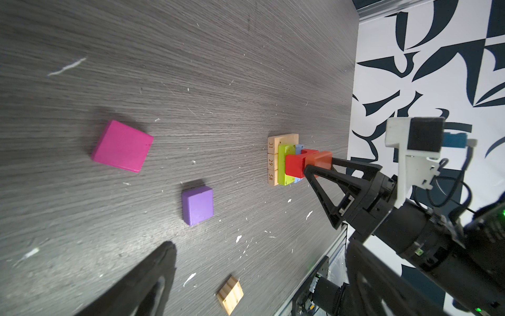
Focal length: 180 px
Starting at the camera, which would the arm touch after the shorter straight move, the magenta cube seen at (123,145) or the red block seen at (295,160)?
The magenta cube.

After rotating the image 180 degrees, would the purple cube seen at (197,198) be shown higher than the magenta cube seen at (123,145)?
Yes.

With pixel rows counted downward from the top edge, which has the larger row number, the magenta cube seen at (123,145) or the purple cube seen at (197,198)?
The purple cube.

Two claims: the red block seen at (295,160) is to the left of the purple cube seen at (197,198), or the red block seen at (295,160) is to the right of the purple cube seen at (197,198), from the camera's view. Which direction appears in the true claim: right or left?
Right.

In a mirror-image copy of this photo, is the red block seen at (295,160) to the right or left of the magenta cube seen at (123,145)?
Left.

